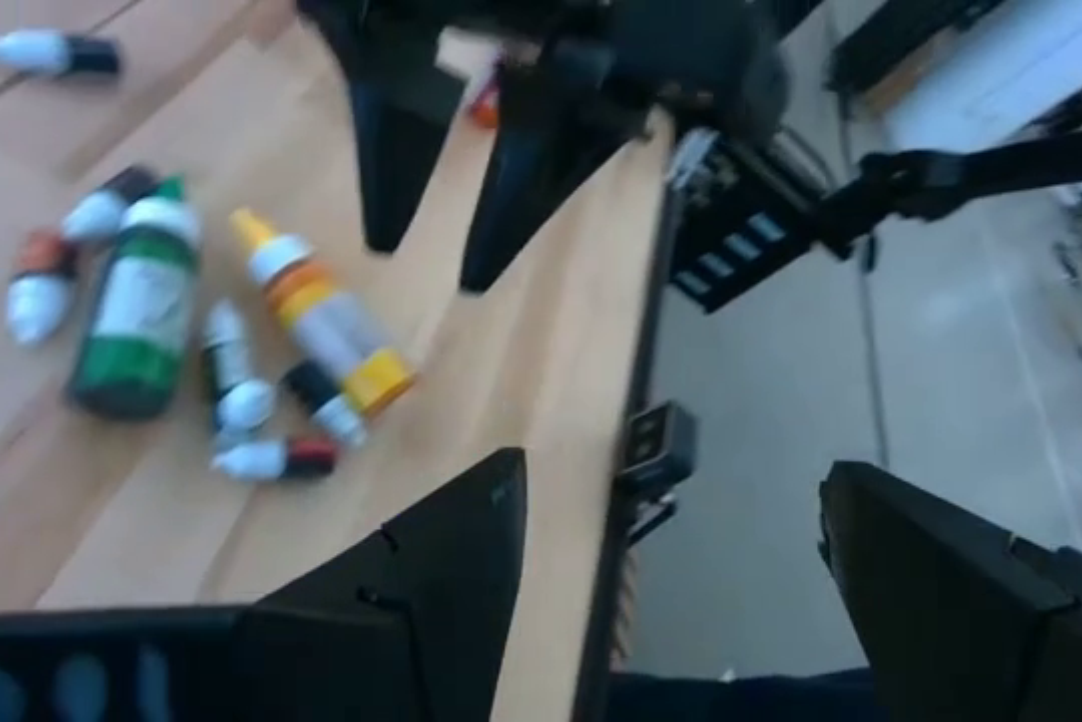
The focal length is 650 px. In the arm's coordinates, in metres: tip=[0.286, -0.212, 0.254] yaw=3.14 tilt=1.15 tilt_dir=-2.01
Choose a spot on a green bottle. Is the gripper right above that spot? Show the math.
Green bottle: at (131, 301)
Spot straight below the gripper: (228, 681)
Offset right in the picture ~ -0.087 m
Offset up in the picture ~ 0.125 m
Picture right, in the arm's axes = (cos(yaw), sin(yaw)) = (cos(3.14), sin(3.14)) = (-1.000, 0.002)
Picture up, in the arm's axes = (-sin(yaw), cos(yaw)) = (-0.002, -1.000)
Move = offset right * picture right + offset up * picture up = -0.087 * (-1.000, 0.002) + 0.125 * (-0.002, -1.000) = (0.087, -0.125) m
Target = tip + move = (0.286, -0.212) + (0.087, -0.125) = (0.373, -0.337) m
Distance to move = sqrt(0.087**2 + (-0.125)**2) = 0.152 m
Lined up (within 0.02 m)? 0.152 >= 0.02, so no
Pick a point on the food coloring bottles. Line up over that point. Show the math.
Food coloring bottles: at (215, 343)
Spot straight below the gripper: (228, 681)
Offset right in the picture ~ -0.053 m
Offset up in the picture ~ 0.130 m
Picture right, in the arm's axes = (cos(yaw), sin(yaw)) = (cos(3.14), sin(3.14)) = (-1.000, 0.002)
Picture up, in the arm's axes = (-sin(yaw), cos(yaw)) = (-0.002, -1.000)
Move = offset right * picture right + offset up * picture up = -0.053 * (-1.000, 0.002) + 0.130 * (-0.002, -1.000) = (0.053, -0.130) m
Target = tip + move = (0.286, -0.212) + (0.053, -0.130) = (0.339, -0.342) m
Distance to move = sqrt(0.053**2 + (-0.130)**2) = 0.140 m
Already lined up (within 0.02 m)? 0.140 >= 0.02, so no
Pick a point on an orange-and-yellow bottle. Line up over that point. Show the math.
Orange-and-yellow bottle: at (319, 329)
Spot straight below the gripper: (228, 681)
Offset right in the picture ~ -0.017 m (measured parallel to the ground, though from here the point appears right of the landing spot)
Offset up in the picture ~ 0.148 m
Picture right, in the arm's axes = (cos(yaw), sin(yaw)) = (cos(3.14), sin(3.14)) = (-1.000, 0.002)
Picture up, in the arm's axes = (-sin(yaw), cos(yaw)) = (-0.002, -1.000)
Move = offset right * picture right + offset up * picture up = -0.017 * (-1.000, 0.002) + 0.148 * (-0.002, -1.000) = (0.017, -0.148) m
Target = tip + move = (0.286, -0.212) + (0.017, -0.148) = (0.303, -0.360) m
Distance to move = sqrt(0.017**2 + (-0.148)**2) = 0.149 m
Already lined up (within 0.02 m)? 0.149 >= 0.02, so no
